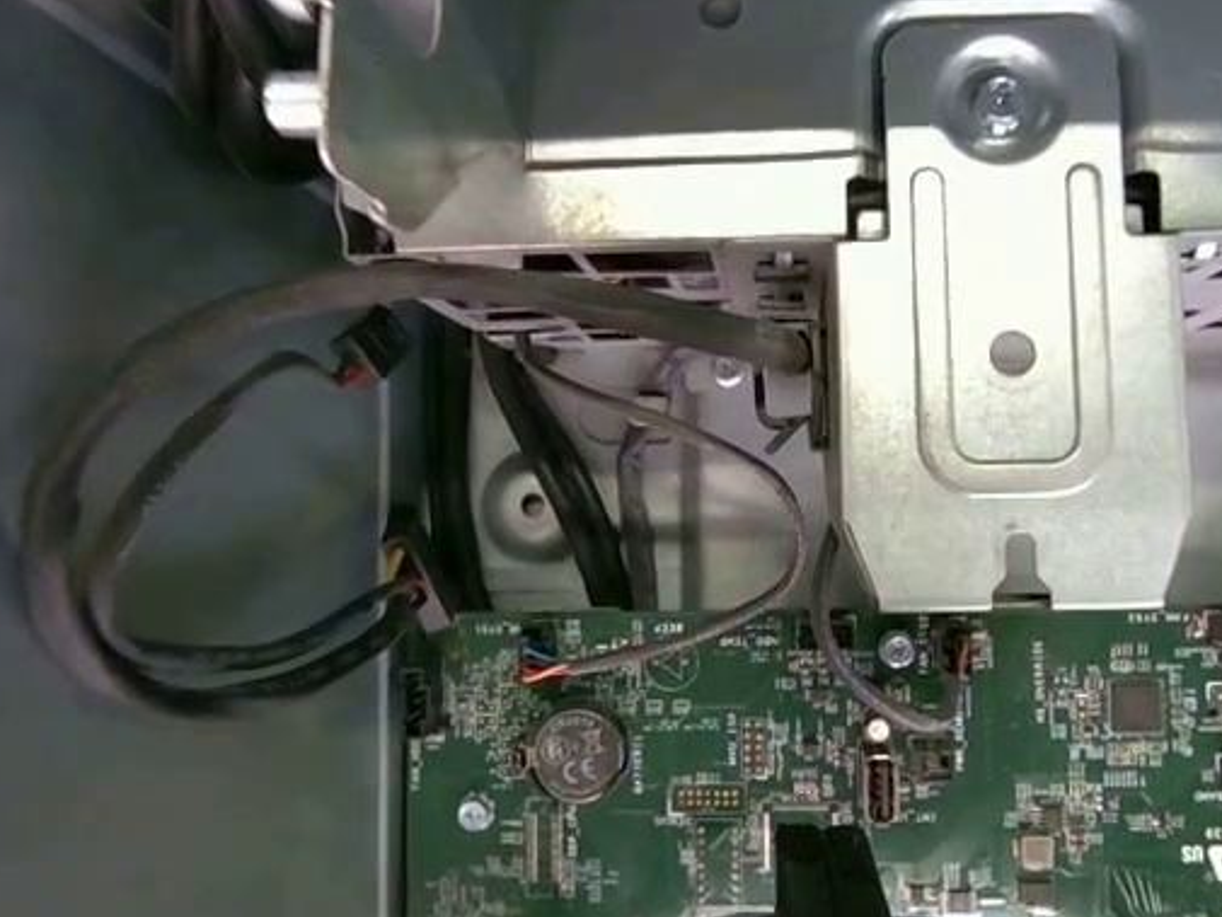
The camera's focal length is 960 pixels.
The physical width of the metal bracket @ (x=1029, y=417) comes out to 4.8 cm.
